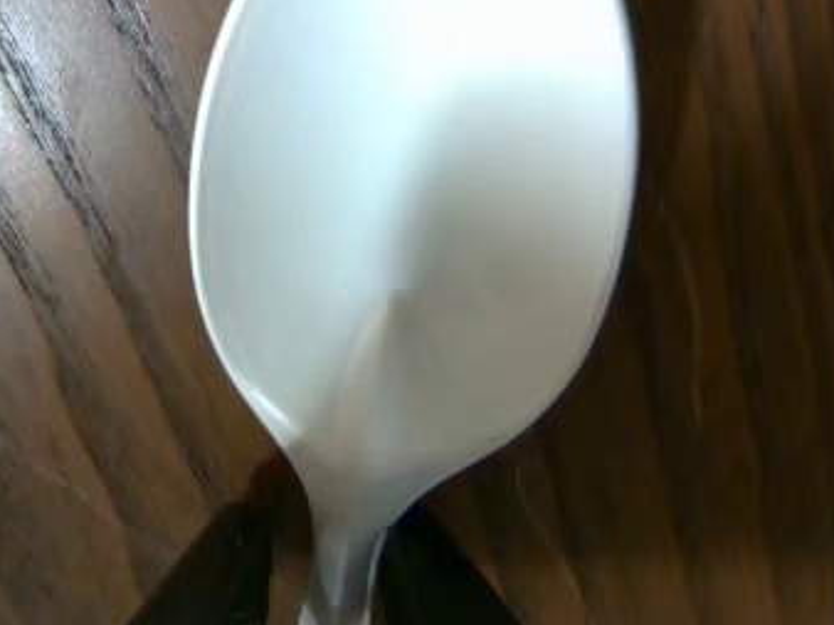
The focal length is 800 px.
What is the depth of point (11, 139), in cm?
8.1
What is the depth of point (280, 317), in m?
0.085
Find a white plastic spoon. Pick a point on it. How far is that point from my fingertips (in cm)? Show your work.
Where the fingertips would meet: pixel (306, 544), depth ≈ 9.5 cm
White plastic spoon: pixel (415, 151), depth ≈ 7.5 cm
Ahead = object depth - fingertip depth = 7.5 - 9.5 = -2.0 cm
Right of the fingertips ≈ 1.0 cm
Down from the fingertips ≈ -4.4 cm
Total distance = √(ahead² + right² + down²) = √((-2.0)² + 1.0² + (-4.4)²) = 4.9 cm
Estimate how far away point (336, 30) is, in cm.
7.2
